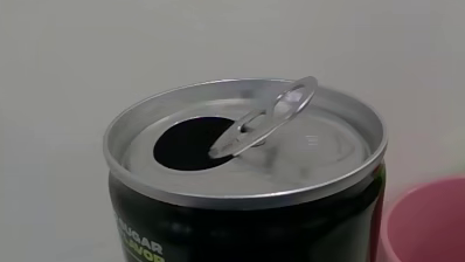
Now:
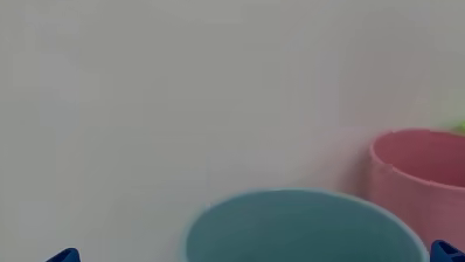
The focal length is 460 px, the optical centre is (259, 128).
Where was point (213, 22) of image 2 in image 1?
[88, 106]
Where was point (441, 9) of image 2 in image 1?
[464, 6]
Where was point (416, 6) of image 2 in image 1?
[428, 8]
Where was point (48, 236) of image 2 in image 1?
out of view
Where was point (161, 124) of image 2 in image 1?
out of view
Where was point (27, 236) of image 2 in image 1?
out of view
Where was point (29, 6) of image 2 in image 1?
out of view
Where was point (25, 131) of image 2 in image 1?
out of view
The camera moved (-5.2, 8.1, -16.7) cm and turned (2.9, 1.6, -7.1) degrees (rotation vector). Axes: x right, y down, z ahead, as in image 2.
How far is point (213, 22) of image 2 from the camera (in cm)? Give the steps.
Same point in image 1: (88, 106)
Lens distortion: small
Without the rotation = (88, 106) rotated by (-2.9, -1.6, 7.1) degrees = (76, 107)
Disparity in x = 76 - 213 = -137 px
Pixels from centre = 76 - 259 = -183 px
Depth = (focal length * move right - pixels from centre * move ahead) / disparity = (460 * (-5.2) - (-183) * (-16.7)) / (-137) = (-2392 - 3056.1) / (-137) = -5448.1 / (-137) = 39.8 cm
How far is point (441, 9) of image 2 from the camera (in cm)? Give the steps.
Same point in image 1: (464, 6)
Lens distortion: small
Without the rotation = (464, 6) rotated by (-2.9, -1.6, 7.1) degrees = (458, 57)
Disparity in y = 57 - 9 = 48 px
Pixels from centre = 57 - 128 = -71 px
Depth = (focal length * move down - pixels from centre * move ahead) / disparity = (460 * 8.1 - (-71) * (-16.7)) / 48 = (3726 - 1185.7) / 48 = 2540.3 / 48 = 52.9 cm
